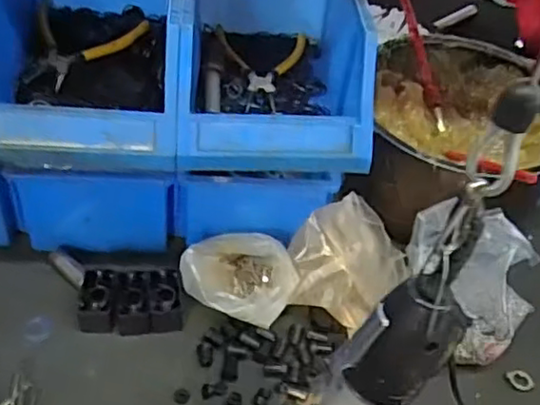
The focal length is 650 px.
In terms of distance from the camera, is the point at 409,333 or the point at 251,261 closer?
the point at 409,333

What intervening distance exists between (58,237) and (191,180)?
161 millimetres

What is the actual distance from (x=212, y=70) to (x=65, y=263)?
23.3 cm

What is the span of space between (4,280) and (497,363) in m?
0.473

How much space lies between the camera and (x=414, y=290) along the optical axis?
27.6cm

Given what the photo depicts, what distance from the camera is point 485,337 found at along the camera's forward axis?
1.866 ft

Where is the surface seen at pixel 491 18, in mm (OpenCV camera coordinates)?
(363, -302, 1074)

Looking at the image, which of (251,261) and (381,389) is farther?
(251,261)

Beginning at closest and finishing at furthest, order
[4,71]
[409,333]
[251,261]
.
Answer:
[409,333] → [4,71] → [251,261]

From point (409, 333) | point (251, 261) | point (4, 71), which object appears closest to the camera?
point (409, 333)

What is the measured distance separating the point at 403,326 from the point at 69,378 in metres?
0.374

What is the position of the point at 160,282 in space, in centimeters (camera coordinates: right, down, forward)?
(-10.3, 7.6, 60.6)

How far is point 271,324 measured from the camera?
0.597m

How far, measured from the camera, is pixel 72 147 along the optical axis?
0.499 meters

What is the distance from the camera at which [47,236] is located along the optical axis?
642 mm

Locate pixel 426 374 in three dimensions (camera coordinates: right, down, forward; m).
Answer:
(0.073, 0.081, 0.301)

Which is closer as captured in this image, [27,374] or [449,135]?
[27,374]

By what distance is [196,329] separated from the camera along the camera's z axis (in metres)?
0.591

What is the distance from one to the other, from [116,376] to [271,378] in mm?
136

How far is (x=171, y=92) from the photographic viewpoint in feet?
1.623

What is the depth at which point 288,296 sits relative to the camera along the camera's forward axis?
0.601m

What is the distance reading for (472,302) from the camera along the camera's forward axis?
1.852ft

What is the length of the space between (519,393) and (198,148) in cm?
36.3
